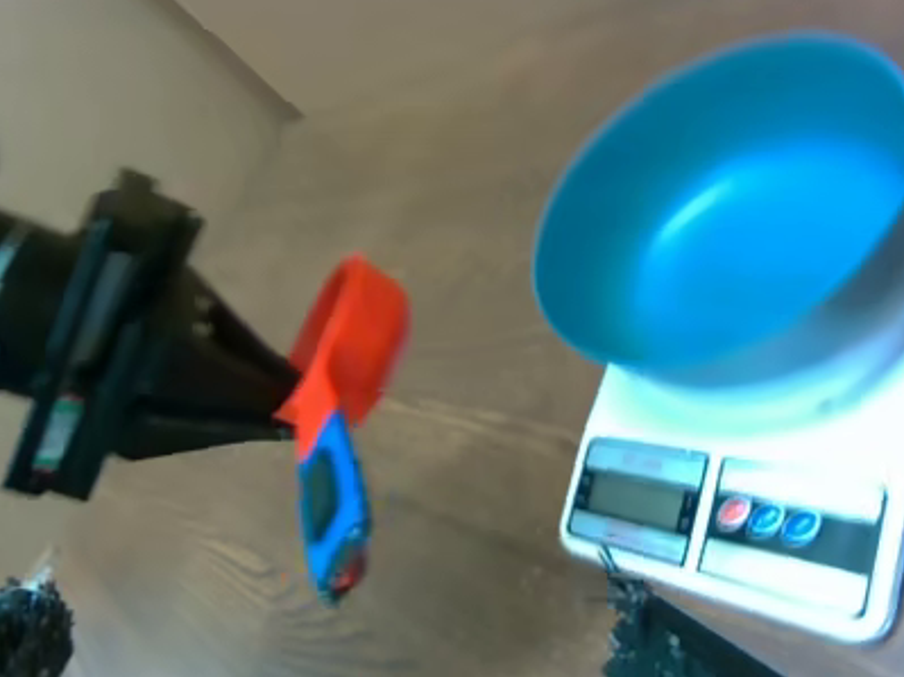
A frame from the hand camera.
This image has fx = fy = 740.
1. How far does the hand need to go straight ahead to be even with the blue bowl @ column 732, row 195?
About 30.7 cm
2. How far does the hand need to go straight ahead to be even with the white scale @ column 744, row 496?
About 20.2 cm
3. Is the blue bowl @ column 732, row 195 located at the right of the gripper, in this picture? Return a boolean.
True
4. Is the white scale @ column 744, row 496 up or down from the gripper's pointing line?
Down
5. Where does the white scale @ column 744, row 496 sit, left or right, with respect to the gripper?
Right
